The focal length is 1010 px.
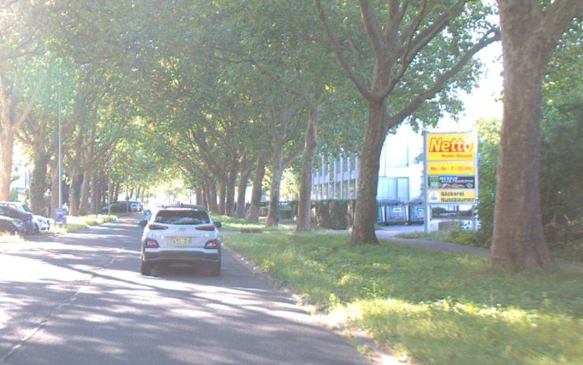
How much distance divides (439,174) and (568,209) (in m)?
15.5

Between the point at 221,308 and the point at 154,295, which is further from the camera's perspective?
the point at 154,295

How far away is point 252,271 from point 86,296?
8702 mm

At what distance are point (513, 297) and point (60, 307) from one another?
6570mm

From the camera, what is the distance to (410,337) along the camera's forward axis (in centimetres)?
1043

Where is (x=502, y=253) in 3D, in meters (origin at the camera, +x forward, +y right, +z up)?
(19.47, 3.95, -1.27)

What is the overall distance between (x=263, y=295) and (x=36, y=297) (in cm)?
409

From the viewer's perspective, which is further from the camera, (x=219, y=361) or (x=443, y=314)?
(x=443, y=314)

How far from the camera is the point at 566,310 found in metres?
13.0

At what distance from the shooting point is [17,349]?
10.5 meters

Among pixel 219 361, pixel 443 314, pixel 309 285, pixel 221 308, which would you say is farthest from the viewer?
pixel 309 285

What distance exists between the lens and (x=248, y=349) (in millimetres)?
11077

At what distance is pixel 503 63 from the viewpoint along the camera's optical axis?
1948cm

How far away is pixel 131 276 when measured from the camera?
21937 millimetres

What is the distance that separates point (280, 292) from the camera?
61.5ft

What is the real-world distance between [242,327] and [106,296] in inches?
185

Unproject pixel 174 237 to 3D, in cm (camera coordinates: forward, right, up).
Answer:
(2167, -252, -113)

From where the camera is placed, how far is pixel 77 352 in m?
10.4

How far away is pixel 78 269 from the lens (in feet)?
79.1

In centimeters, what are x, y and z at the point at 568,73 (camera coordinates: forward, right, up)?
(3406, 900, 337)

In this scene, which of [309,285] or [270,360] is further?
[309,285]

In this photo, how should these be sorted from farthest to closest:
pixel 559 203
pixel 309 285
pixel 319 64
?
pixel 319 64, pixel 559 203, pixel 309 285

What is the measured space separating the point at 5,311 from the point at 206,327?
354 centimetres
